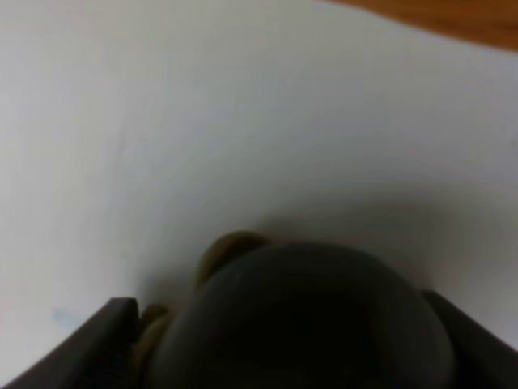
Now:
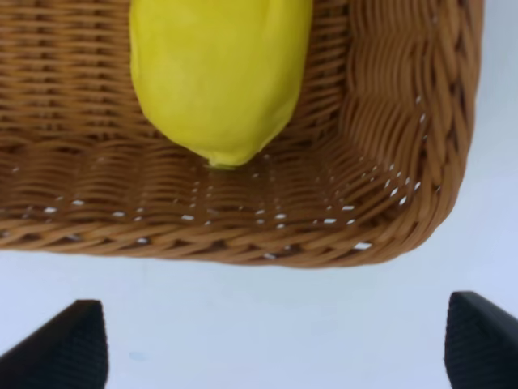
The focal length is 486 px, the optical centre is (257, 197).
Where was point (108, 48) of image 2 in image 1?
out of view
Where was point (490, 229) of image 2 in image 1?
out of view
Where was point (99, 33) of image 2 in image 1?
out of view
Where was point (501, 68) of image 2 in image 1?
out of view
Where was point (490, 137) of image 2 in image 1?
out of view
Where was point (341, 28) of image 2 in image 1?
out of view
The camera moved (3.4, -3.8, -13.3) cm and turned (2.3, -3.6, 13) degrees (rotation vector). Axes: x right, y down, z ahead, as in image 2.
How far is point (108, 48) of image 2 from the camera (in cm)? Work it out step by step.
Same point in image 1: out of view, so can't triangulate
Depth: about 20.6 cm
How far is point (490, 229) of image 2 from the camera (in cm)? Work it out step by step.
Same point in image 1: out of view, so can't triangulate
Depth: about 23.4 cm
